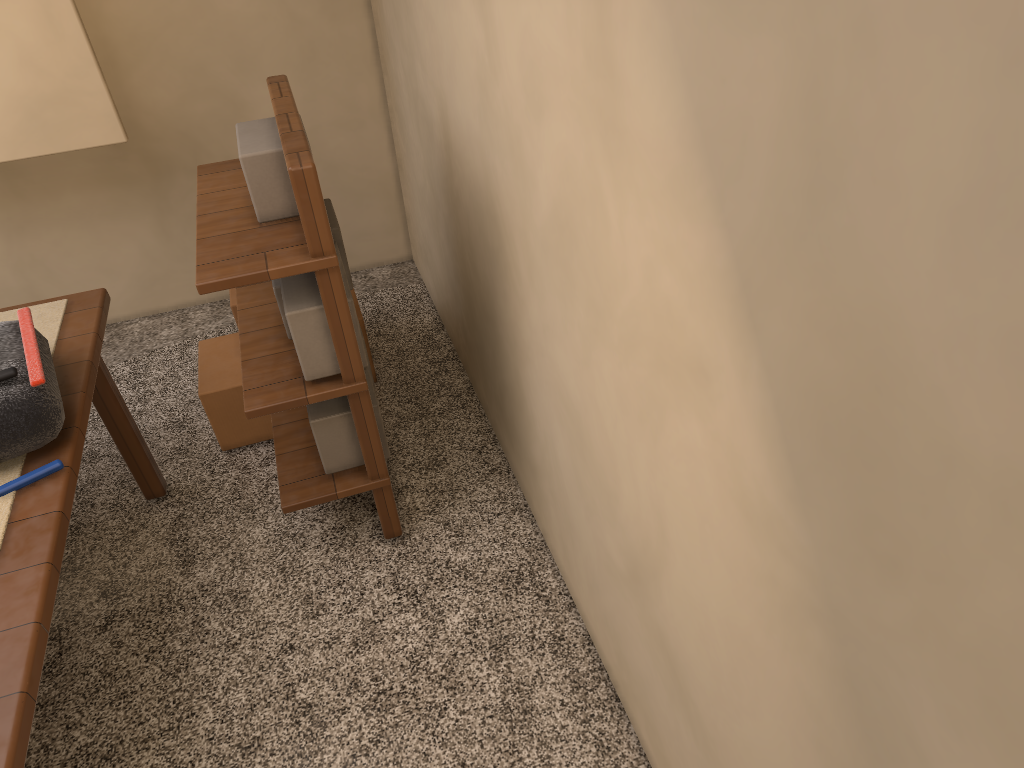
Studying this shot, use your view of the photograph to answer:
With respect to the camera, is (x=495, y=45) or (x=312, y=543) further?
(x=312, y=543)

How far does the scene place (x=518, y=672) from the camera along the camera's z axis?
1983 millimetres

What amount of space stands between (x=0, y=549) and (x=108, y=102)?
5.628 feet

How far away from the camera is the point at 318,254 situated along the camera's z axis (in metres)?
1.708

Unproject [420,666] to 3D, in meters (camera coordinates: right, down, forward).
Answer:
(-0.251, 0.774, 2.014)

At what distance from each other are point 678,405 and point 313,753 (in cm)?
137.9

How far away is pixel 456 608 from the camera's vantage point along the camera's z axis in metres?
2.150

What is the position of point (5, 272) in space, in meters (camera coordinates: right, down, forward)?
(-2.195, -0.483, 3.184)

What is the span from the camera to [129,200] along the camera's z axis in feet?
10.405

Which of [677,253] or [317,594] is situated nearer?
[677,253]

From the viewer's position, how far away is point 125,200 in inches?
124.66

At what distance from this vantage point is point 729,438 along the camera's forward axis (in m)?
0.988

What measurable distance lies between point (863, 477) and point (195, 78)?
3.077m

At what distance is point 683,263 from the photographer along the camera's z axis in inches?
39.00

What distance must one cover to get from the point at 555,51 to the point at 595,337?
1.662 ft

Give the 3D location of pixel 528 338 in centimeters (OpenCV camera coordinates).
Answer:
(4.3, -11.7, 189.5)

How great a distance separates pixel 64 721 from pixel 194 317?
1.962 metres

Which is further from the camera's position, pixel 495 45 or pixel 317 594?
pixel 317 594

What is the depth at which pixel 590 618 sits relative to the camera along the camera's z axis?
200.0 centimetres

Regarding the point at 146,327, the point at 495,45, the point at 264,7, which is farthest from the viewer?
the point at 146,327

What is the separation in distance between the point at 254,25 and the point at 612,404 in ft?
8.034

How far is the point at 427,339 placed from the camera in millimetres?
3213

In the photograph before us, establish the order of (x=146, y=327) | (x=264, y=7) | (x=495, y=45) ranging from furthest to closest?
(x=146, y=327), (x=264, y=7), (x=495, y=45)
